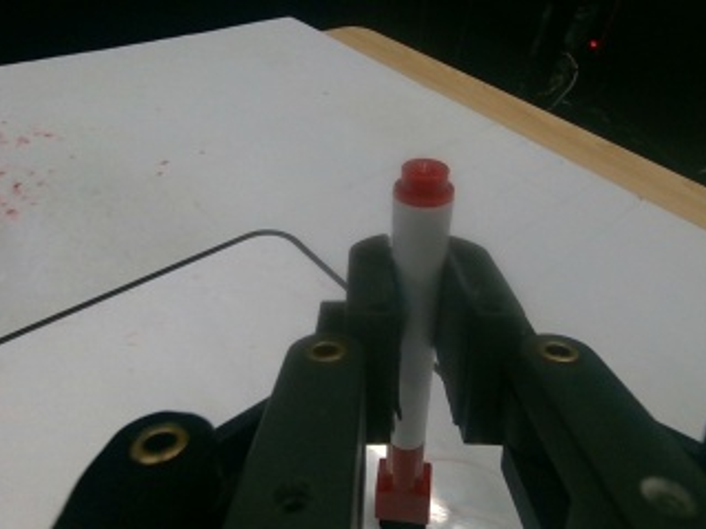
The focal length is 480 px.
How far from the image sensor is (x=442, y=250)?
0.09 m

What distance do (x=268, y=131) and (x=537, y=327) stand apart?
0.22 m

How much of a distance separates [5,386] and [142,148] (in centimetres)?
17.3

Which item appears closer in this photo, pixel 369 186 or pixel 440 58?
pixel 369 186

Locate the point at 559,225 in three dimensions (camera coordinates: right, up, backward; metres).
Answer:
(0.122, 0.023, -0.279)

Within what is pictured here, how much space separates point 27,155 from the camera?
29.1cm

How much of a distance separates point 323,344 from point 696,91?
167.4 centimetres

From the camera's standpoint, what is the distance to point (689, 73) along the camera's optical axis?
132.5 centimetres

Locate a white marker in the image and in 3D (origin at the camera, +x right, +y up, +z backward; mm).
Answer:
(420, 320), at (13, -11, -95)

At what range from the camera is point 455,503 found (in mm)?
159

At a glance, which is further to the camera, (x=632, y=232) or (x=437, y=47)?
(x=437, y=47)

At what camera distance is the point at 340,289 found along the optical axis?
0.23 m

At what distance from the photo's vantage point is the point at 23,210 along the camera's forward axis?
25.5 cm

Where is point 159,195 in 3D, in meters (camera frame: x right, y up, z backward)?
(-0.107, 0.039, -0.272)

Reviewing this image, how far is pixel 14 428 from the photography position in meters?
0.17

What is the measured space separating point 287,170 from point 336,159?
34 mm

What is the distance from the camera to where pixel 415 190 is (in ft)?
0.28

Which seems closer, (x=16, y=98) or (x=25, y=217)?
(x=25, y=217)
